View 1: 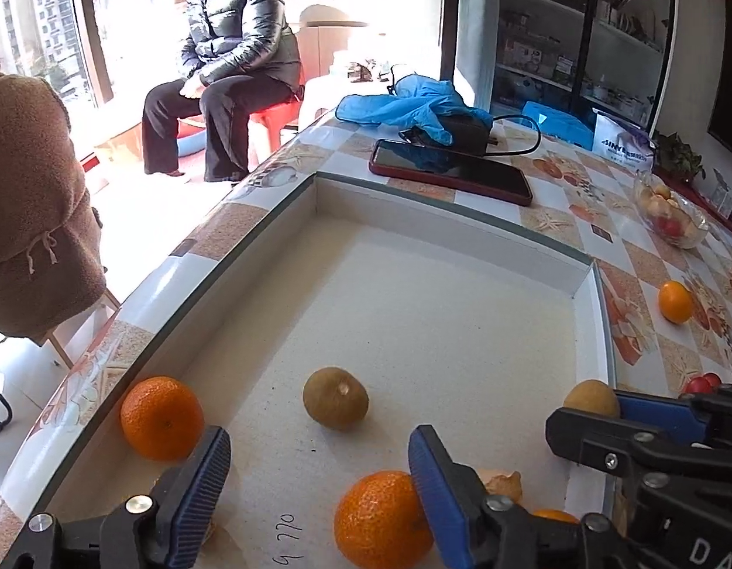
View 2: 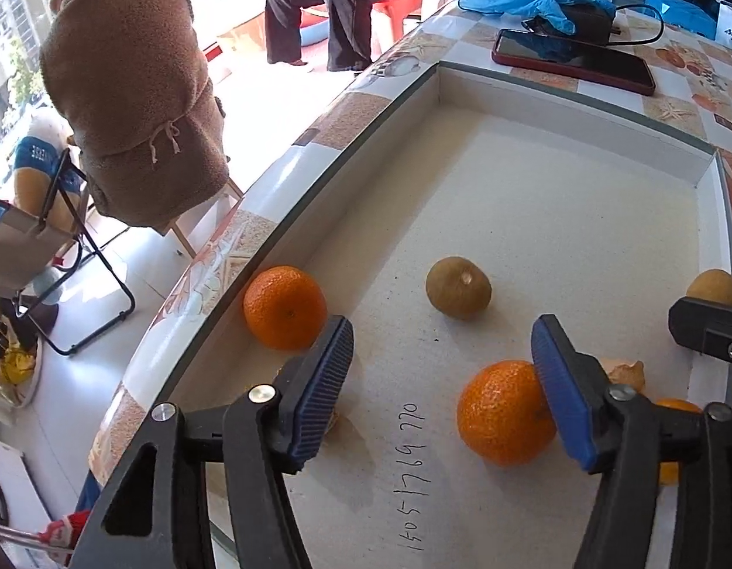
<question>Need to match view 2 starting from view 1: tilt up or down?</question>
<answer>down</answer>
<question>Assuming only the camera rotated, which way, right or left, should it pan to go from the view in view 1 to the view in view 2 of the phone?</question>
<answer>left</answer>
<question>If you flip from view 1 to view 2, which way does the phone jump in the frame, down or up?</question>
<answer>up</answer>
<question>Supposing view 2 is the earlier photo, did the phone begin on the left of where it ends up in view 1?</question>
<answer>no</answer>
